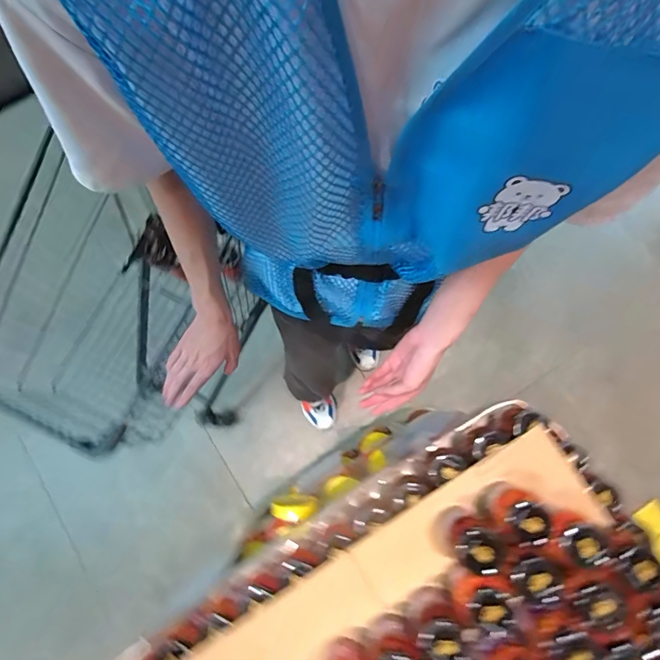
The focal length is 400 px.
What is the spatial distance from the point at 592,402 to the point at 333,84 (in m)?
1.72

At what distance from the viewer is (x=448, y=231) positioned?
0.35 metres

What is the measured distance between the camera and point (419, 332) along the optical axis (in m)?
0.58

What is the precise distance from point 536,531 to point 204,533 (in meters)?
1.37

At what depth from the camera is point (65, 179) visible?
852mm

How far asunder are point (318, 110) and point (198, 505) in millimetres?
1604

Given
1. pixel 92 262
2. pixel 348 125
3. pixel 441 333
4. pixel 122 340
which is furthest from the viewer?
pixel 122 340

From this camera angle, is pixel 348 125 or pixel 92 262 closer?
pixel 348 125

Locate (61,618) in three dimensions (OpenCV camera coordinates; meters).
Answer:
(-0.981, 1.055, 1.457)

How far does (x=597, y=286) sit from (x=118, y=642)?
2311mm

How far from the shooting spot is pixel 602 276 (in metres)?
1.59

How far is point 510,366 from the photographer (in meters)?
1.58

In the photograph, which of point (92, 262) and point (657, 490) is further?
point (657, 490)

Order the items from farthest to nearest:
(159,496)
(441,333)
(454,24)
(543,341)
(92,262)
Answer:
(543,341) > (159,496) > (92,262) > (441,333) > (454,24)

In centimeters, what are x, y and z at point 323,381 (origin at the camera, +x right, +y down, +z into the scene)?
(-2.2, 16.7, 129.5)

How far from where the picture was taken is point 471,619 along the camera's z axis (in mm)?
520

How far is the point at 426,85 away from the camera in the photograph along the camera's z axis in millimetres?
256

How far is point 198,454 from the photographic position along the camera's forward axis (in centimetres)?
151.5

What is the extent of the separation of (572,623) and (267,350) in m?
1.22

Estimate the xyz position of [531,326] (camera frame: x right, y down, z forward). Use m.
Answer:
(0.819, -0.014, 1.621)

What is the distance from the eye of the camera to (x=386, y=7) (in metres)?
0.21

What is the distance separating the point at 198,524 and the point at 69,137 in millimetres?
1537

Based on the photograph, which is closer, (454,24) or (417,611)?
(454,24)
